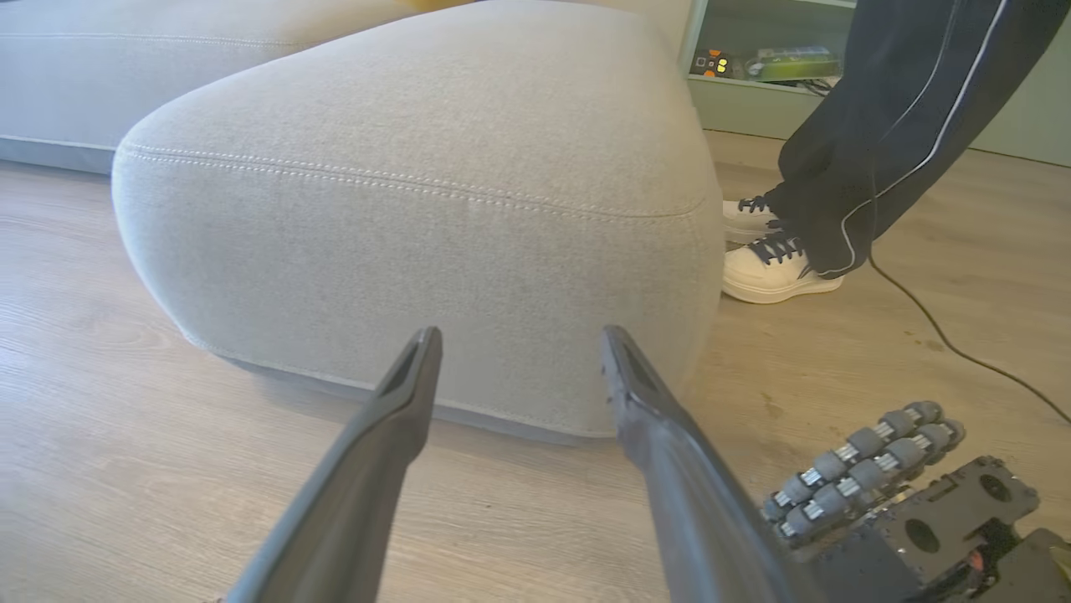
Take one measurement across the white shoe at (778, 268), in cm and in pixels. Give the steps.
Real span ≈ 12.4 cm
Opposite edges: (772, 234), (785, 299)
Span in pixels = √((785 − 772)² + (299 − 234)²) = 66 px
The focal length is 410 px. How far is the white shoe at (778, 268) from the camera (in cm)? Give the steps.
Distance = focal length × real span / span in pixels = 410 × 12.4 / 66 = 77.0 cm
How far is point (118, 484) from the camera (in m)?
0.429
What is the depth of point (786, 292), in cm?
76.5
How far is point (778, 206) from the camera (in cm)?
81.9
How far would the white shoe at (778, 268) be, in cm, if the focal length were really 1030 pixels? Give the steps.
Distance = focal length × real span / span in pixels = 1030 × 12.4 / 66 = 193.5 cm
